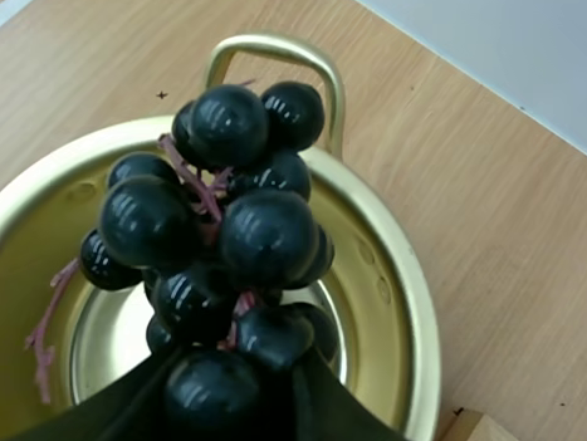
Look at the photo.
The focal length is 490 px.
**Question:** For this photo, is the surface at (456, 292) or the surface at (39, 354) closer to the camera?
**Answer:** Looks like the surface at (39, 354).

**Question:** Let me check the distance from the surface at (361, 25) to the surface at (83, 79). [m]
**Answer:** My estimate is 0.156 metres.

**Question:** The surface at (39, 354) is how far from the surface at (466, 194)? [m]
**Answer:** Estimated: 0.209 metres.

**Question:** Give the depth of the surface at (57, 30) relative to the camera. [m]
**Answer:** 0.270 metres.

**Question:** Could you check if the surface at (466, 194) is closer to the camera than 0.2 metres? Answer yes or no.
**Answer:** No

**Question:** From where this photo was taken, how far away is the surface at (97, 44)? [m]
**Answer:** 0.268 metres, roughly.

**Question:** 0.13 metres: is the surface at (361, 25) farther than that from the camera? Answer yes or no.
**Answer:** Yes

